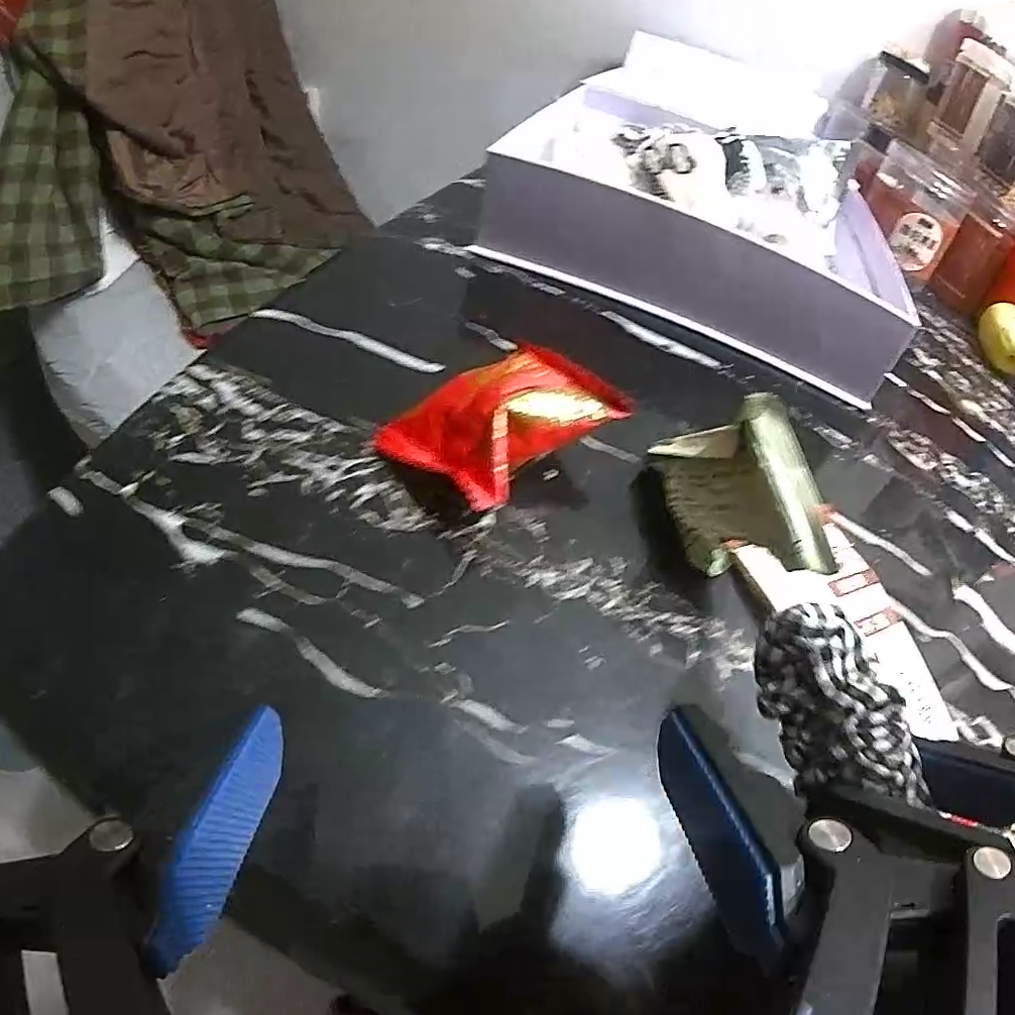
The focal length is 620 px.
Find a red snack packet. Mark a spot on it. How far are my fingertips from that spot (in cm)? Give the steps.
Where the fingertips would meet: pixel (463, 706), depth ≈ 13.1 cm
Red snack packet: pixel (525, 406), depth ≈ 18.7 cm
Ahead = object depth − fingertip depth = 18.7 − 13.1 = 5.6 cm
Right of the fingertips ≈ 1.9 cm
Down from the fingertips ≈ -7.7 cm
Distance = √(ahead² + right² + down²) = √(5.6² + 1.9² + (-7.7)²) = 9.7 cm
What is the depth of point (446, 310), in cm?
26.1
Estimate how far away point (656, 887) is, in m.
0.139
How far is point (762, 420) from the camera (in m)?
0.153
